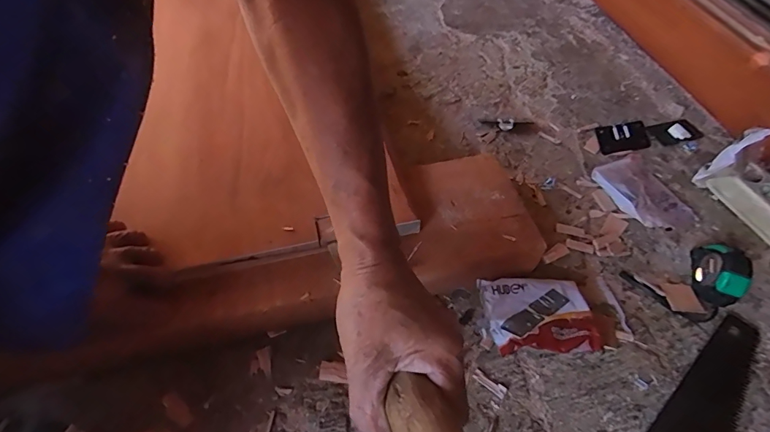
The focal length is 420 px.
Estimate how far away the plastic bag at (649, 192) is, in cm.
59.6
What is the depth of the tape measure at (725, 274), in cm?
51.1
